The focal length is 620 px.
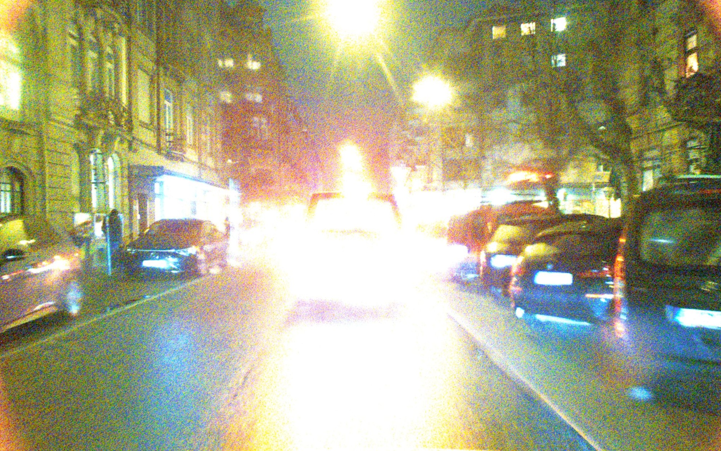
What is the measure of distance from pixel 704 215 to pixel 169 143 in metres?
26.4

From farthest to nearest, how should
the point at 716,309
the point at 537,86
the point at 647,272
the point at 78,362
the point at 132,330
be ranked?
the point at 537,86, the point at 132,330, the point at 78,362, the point at 647,272, the point at 716,309

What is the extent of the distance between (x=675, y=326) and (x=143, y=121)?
23026mm

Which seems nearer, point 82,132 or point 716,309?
point 716,309

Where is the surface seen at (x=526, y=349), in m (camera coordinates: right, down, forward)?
(2.02, 1.43, 7.47)

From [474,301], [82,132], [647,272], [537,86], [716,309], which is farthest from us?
[537,86]

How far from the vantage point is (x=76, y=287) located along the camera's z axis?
9404mm

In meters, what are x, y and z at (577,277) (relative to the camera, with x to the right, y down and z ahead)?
(2.65, 0.60, 7.48)

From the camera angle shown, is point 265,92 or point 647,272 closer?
point 647,272

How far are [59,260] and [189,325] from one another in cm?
203

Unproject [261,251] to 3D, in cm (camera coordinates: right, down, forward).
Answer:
(-495, 126, 3087)

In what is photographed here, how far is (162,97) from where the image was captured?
25.9m

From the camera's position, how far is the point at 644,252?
5194mm

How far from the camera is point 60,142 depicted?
1702cm

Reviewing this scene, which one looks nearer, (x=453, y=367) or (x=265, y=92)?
(x=453, y=367)

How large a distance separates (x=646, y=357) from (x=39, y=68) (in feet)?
52.9

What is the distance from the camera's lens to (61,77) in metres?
16.9

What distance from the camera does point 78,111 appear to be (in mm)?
18545

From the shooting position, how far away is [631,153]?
2292cm

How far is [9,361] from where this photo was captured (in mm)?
6761

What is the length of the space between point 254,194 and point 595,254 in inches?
2166

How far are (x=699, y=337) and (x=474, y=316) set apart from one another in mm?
5194

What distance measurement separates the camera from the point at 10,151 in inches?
579
